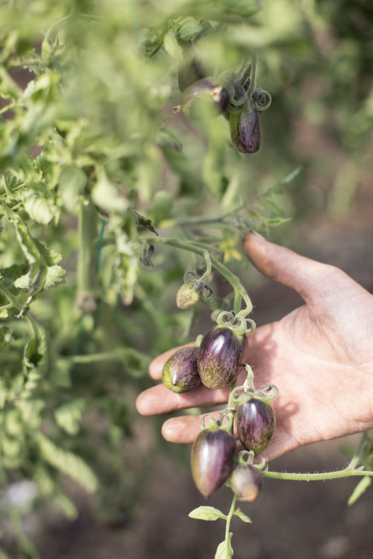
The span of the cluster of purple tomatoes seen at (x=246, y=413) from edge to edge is 59mm.
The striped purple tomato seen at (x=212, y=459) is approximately 24mm in width.
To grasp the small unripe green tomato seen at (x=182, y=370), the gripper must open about 24mm.
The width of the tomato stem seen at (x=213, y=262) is 4mm.
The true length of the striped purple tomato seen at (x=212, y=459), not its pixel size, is 39mm.
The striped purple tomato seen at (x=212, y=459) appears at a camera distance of 379mm.
